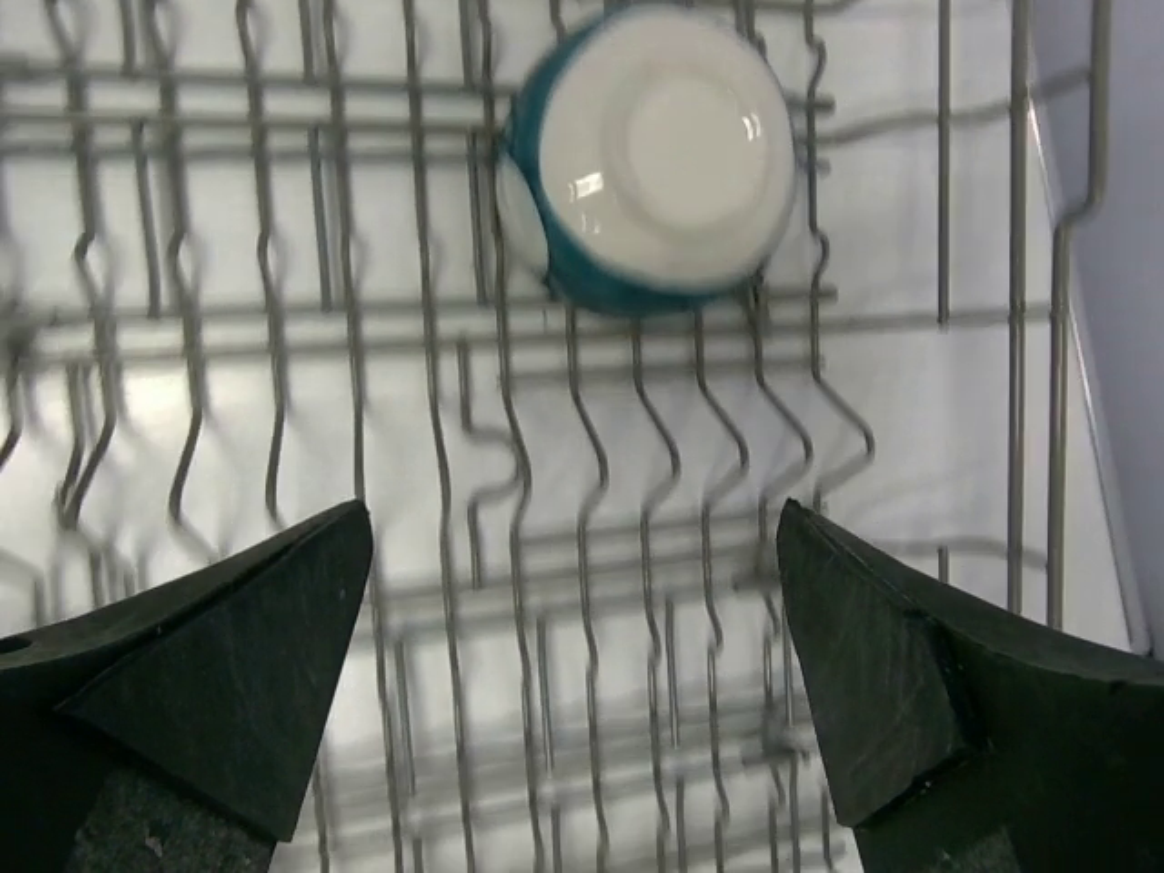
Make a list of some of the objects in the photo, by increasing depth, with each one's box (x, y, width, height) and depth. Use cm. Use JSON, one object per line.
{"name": "white and teal bowl", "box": [497, 4, 300, 312], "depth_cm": 23.2}
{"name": "gray wire dish rack", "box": [0, 0, 1129, 871], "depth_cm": 26.8}

